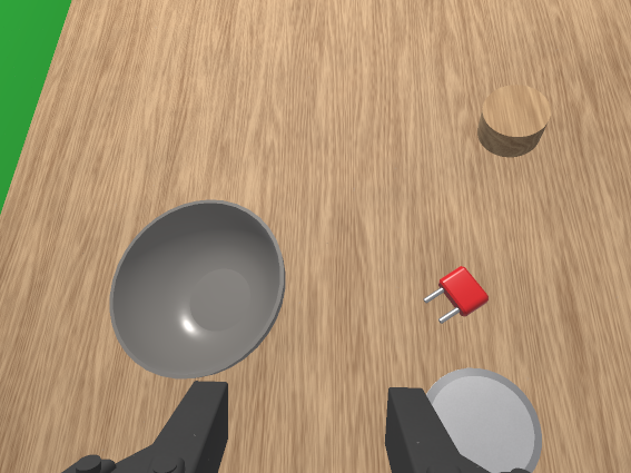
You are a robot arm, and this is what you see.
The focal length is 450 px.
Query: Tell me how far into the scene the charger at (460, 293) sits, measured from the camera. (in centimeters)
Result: 34.2 cm.
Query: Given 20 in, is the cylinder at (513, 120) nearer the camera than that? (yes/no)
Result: Yes.
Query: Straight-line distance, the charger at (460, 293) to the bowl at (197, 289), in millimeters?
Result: 222 mm.
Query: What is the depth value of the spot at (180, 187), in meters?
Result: 0.448 m.
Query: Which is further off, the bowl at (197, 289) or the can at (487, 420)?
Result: The bowl.
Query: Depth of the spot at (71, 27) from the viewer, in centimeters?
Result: 57.8 cm.
